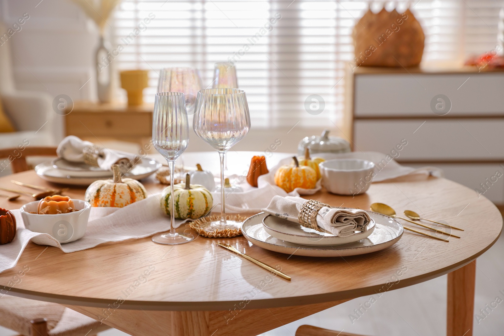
Estimate how far the champagne flute at (170,151) lies from the rolled beige napkin at (324,215) in the physical scene.
A: 0.19 meters
B: 0.29 meters
C: 0.69 meters
D: 0.45 meters

B

Okay, and how long is the champagne flute at (170,151)?
A: 0.43 meters
B: 0.26 meters

B

How long do you think the white dinner plate at (359,247) is?
A: 0.37 meters
B: 0.73 meters
C: 0.52 meters
D: 0.26 meters

D

